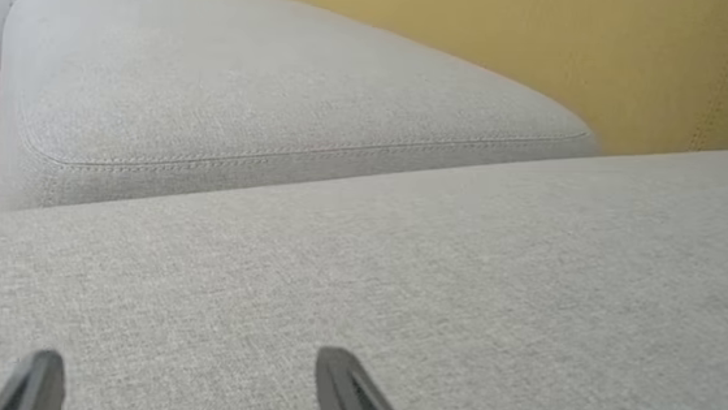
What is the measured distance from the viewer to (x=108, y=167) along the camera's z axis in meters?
0.458

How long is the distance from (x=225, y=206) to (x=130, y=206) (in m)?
0.046

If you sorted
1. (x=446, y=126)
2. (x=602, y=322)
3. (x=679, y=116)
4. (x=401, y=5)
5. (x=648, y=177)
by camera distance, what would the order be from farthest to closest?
(x=401, y=5), (x=679, y=116), (x=446, y=126), (x=648, y=177), (x=602, y=322)

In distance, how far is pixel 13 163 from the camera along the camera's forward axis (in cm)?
50.1

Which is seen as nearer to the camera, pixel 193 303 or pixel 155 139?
pixel 193 303

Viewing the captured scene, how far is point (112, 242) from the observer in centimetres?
24.5

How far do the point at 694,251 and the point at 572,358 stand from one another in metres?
0.117

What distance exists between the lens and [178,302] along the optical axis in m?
0.201

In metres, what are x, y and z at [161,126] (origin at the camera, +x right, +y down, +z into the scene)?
(-0.157, -0.064, 0.499)

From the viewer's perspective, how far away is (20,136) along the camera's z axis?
50.7 centimetres

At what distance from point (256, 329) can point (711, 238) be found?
0.702 feet

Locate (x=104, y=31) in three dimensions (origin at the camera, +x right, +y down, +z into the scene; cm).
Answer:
(-30.5, -21.1, 74.9)

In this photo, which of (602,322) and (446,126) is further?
(446,126)

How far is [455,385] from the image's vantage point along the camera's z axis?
7.14 inches

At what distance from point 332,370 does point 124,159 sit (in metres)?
0.411

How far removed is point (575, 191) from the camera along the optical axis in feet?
1.187

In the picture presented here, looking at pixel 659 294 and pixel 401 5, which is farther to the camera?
pixel 401 5

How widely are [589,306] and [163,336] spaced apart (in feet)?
0.467

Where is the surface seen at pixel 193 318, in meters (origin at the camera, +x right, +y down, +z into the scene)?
(-0.052, 0.035, 0.193)

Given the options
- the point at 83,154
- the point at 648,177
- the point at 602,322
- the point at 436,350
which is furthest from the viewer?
the point at 83,154

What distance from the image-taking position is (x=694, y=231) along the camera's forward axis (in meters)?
0.321

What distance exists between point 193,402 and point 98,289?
7.0 cm

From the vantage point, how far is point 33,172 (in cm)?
46.5
